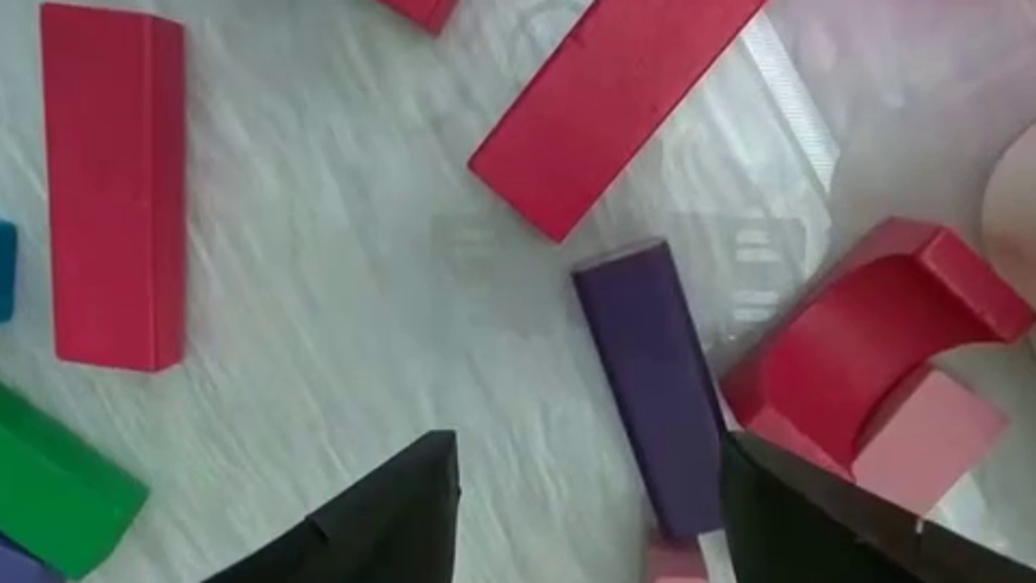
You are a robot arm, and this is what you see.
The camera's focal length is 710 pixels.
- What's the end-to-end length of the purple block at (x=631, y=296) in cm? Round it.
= 8
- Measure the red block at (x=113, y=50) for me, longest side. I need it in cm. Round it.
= 9
